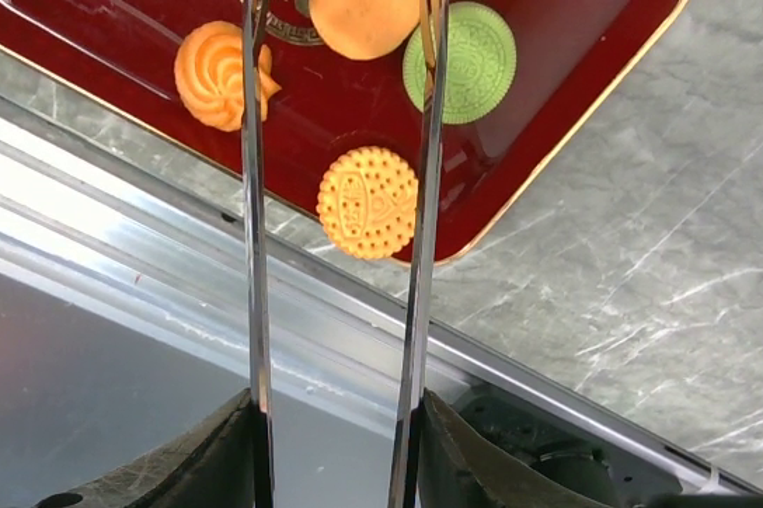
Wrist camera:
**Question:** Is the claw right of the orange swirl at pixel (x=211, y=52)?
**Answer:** Yes.

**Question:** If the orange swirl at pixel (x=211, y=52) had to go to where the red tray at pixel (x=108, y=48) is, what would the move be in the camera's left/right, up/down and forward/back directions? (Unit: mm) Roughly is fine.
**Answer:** Left: 44 mm, up: 6 mm, forward: 8 mm.

